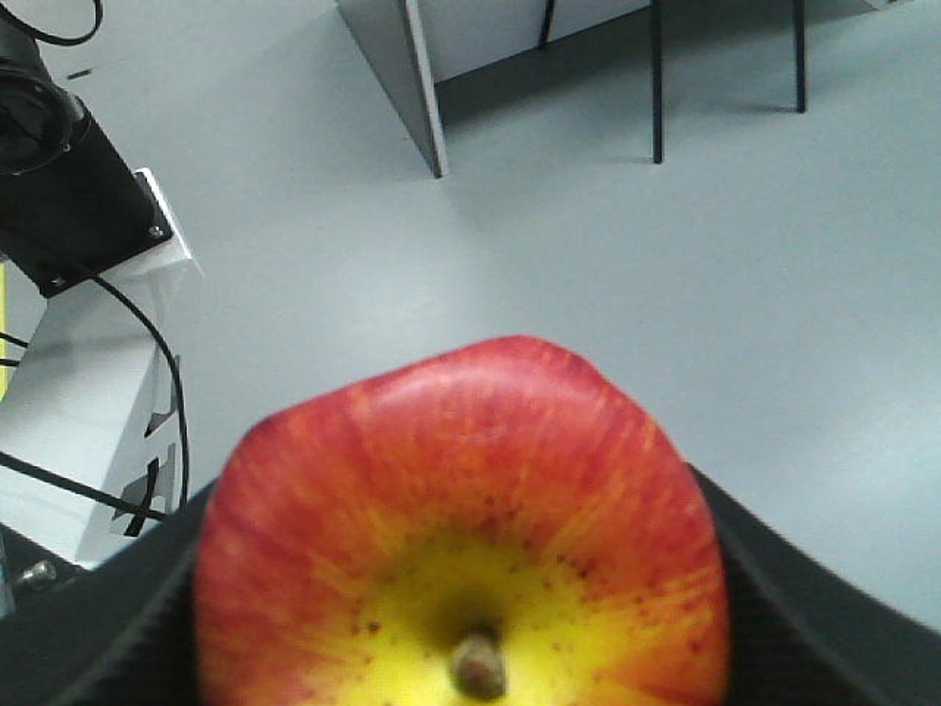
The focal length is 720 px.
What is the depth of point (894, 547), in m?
1.079
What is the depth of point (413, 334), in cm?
141.9
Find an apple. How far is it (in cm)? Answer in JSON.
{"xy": [466, 471], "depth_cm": 8.8}
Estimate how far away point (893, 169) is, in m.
1.502
